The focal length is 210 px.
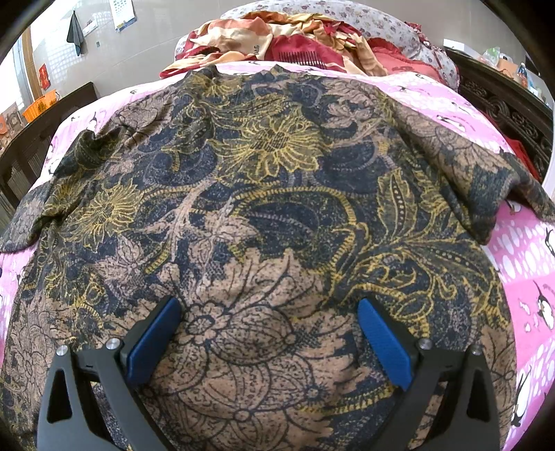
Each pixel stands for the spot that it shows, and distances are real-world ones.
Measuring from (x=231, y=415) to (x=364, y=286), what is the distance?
9.1 centimetres

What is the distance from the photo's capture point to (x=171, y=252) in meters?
0.12

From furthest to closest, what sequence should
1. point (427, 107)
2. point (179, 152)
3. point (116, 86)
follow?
point (116, 86)
point (427, 107)
point (179, 152)

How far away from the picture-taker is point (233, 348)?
0.08 meters

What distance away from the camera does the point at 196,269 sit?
0.11 m

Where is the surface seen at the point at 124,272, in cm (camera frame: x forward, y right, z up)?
(11.1, -9.1, -2.3)

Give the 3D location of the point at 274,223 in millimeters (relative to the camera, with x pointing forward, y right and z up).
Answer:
(121, 3, 7)

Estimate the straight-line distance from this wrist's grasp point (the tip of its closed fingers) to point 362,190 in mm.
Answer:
94

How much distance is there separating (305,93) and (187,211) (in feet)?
0.55

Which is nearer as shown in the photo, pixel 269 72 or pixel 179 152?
pixel 179 152

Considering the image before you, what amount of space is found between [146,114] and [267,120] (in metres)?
0.18

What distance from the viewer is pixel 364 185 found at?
0.14 meters

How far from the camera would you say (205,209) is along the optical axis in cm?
13.5

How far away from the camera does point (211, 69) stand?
211mm

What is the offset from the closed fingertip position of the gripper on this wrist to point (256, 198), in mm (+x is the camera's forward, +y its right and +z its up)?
(2, -8, 60)

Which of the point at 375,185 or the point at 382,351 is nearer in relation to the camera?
the point at 382,351

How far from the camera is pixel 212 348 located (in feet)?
0.28

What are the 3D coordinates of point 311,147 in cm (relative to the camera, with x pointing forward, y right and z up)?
(14.8, 3.3, 6.7)

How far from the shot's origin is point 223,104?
0.19m

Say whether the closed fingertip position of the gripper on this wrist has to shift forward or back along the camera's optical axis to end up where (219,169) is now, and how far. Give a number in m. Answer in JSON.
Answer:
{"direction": "forward", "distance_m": 0.027}

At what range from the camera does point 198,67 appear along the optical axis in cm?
33.1

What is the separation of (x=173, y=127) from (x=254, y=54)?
35.9cm

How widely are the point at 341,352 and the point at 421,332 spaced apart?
0.04m

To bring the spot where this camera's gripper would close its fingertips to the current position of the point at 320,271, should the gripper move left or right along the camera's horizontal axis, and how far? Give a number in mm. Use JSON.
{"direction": "right", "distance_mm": 26}

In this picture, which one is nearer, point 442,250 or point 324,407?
point 324,407

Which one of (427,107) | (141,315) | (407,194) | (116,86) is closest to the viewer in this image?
(141,315)
